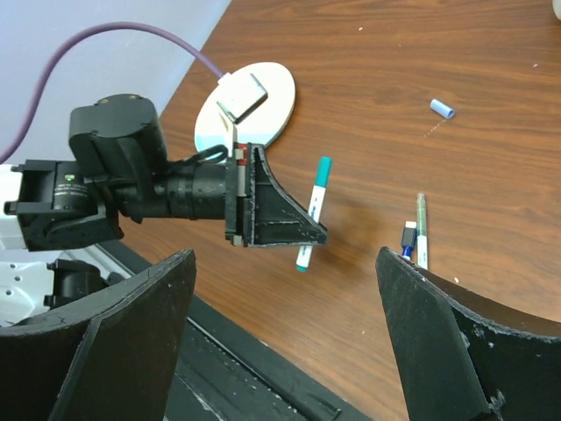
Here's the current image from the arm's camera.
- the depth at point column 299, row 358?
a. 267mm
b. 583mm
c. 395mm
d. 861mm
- c
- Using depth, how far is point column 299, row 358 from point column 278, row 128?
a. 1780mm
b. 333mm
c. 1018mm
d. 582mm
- b
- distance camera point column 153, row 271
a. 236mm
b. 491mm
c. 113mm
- c
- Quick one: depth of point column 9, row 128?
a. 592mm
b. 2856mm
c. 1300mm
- a
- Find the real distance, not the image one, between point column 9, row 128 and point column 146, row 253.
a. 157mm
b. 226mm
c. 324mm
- c
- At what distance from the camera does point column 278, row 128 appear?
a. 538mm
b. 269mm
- a
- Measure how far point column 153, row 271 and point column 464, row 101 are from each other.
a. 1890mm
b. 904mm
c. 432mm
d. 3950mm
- c
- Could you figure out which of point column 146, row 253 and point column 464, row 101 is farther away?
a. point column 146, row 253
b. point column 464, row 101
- a
